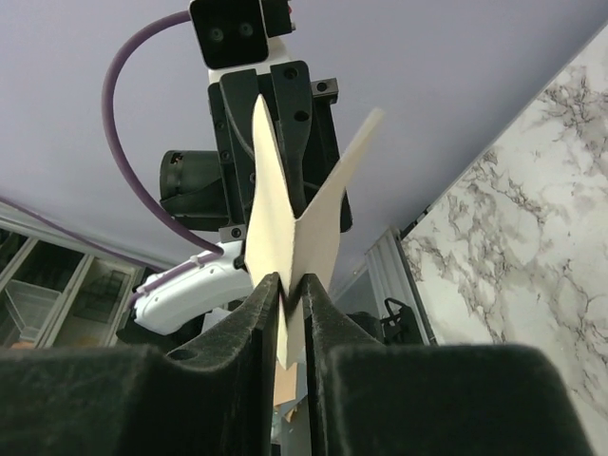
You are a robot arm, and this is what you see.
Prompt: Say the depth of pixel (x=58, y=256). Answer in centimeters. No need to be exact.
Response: Roughly 231 centimeters

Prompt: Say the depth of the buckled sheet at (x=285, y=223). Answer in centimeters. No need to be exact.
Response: Roughly 14 centimeters

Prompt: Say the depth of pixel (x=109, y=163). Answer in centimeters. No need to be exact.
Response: Roughly 64 centimeters

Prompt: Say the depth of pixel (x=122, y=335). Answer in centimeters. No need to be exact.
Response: Roughly 44 centimeters

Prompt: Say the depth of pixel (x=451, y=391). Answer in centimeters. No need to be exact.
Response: Roughly 3 centimeters

